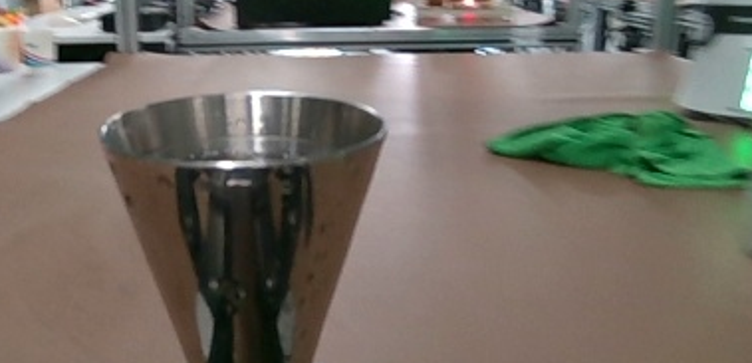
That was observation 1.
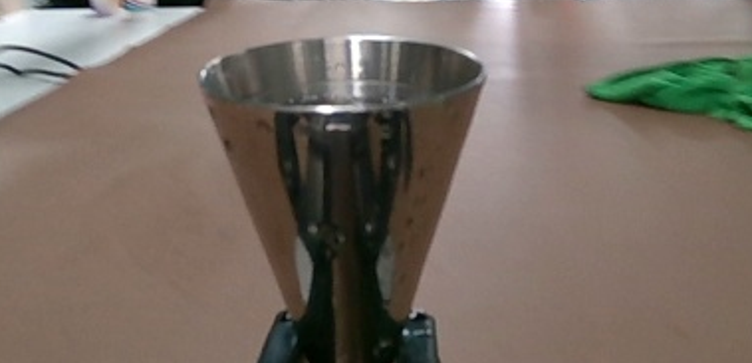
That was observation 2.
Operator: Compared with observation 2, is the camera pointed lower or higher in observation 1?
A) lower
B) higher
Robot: B
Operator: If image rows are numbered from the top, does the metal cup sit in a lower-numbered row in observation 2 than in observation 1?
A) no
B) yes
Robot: B
